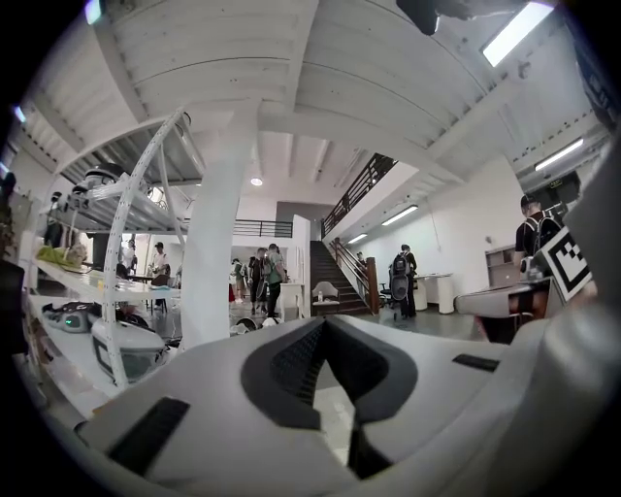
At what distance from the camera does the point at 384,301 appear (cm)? Maybe 365.9 cm.
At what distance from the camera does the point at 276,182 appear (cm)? I'd say 642.0 cm.
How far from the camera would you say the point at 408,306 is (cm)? The camera is 224.1 cm from the point at 408,306.
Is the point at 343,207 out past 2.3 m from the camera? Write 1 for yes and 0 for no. 1
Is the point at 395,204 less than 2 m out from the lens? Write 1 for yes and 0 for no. 0
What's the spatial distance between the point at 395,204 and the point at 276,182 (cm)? Approximately 545.7 cm.
